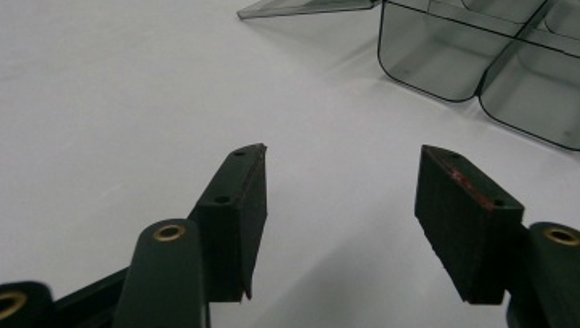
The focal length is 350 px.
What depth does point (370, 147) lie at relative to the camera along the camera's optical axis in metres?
0.166

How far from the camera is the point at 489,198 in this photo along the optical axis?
6.9 cm

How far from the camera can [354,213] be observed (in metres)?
0.142

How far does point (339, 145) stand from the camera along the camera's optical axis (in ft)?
0.552

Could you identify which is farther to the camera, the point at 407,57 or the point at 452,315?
the point at 407,57

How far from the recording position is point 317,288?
12.2 cm

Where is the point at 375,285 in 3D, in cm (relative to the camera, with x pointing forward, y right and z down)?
(12.1, 3.0, 4.2)

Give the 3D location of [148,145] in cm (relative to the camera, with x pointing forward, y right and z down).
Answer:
(17.5, -6.9, -0.9)

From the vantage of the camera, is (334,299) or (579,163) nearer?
(334,299)

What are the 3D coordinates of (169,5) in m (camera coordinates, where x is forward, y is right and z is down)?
(0.289, -0.099, -0.131)

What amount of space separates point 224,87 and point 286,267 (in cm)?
11.9

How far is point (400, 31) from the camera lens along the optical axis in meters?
0.177

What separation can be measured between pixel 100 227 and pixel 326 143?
0.339 ft

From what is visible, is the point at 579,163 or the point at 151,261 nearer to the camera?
the point at 151,261

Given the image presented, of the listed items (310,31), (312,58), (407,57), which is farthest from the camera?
(310,31)

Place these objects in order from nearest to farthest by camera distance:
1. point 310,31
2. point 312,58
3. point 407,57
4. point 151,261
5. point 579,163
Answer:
point 151,261, point 579,163, point 407,57, point 312,58, point 310,31

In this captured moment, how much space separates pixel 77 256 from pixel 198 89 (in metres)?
0.108

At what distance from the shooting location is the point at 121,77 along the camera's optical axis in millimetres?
217

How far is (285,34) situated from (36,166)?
6.61 inches

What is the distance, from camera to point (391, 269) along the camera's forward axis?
0.408 ft

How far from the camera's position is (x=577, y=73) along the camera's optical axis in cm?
13.6

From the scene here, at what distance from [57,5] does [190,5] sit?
11.3 cm

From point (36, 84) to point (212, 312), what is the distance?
0.189 meters
